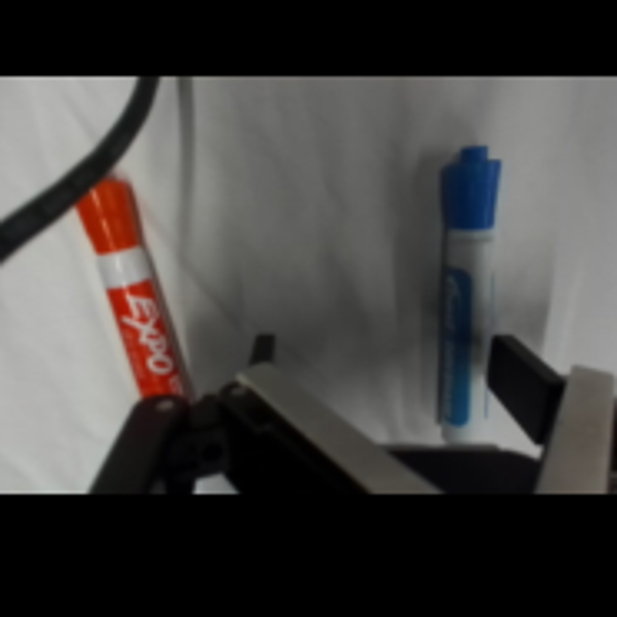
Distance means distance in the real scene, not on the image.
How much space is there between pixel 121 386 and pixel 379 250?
4.82 inches

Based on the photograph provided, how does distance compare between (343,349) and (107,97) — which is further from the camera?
(343,349)

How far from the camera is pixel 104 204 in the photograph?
0.446ft

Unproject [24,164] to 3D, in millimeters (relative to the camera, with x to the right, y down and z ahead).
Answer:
(-101, -52, 139)

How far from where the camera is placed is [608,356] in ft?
0.607

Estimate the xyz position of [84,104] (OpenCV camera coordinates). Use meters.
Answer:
(-0.078, -0.071, 0.135)

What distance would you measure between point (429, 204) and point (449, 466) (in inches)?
4.06

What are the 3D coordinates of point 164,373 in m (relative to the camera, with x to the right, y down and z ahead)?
(-0.056, 0.025, 0.157)

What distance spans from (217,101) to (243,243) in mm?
51

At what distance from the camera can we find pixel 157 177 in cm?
14.4

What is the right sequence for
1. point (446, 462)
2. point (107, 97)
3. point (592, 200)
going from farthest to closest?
point (592, 200) > point (107, 97) > point (446, 462)

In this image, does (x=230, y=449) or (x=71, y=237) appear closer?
(x=230, y=449)

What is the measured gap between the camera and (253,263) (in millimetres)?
158

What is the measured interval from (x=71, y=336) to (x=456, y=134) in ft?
0.559

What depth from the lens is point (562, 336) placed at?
18.0cm

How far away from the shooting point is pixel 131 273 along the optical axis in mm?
145

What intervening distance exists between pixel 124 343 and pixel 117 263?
3.1 centimetres

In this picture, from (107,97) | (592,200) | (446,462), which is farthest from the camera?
(592,200)

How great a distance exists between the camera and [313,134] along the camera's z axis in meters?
0.144

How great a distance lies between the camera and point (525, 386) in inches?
4.93

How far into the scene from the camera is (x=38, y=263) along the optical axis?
151 millimetres

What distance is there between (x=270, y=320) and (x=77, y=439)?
0.101 metres

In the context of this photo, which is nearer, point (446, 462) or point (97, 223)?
point (446, 462)
